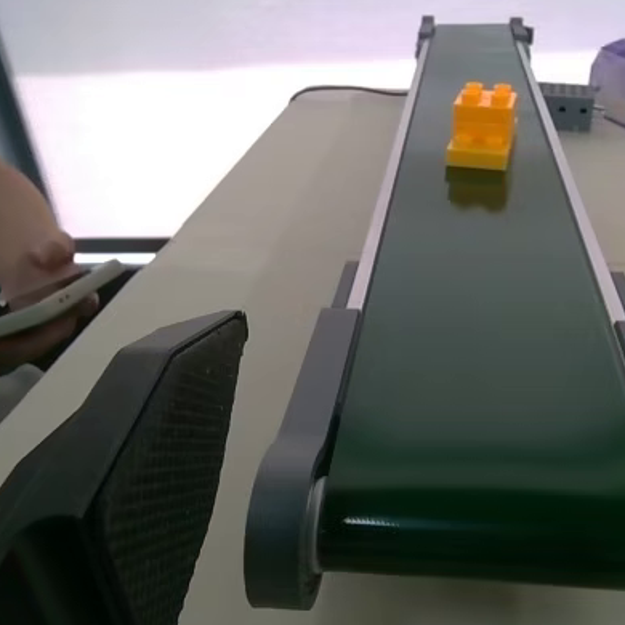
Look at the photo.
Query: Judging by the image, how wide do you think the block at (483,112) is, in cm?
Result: About 3.0 cm
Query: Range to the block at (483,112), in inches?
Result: About 12.4 in
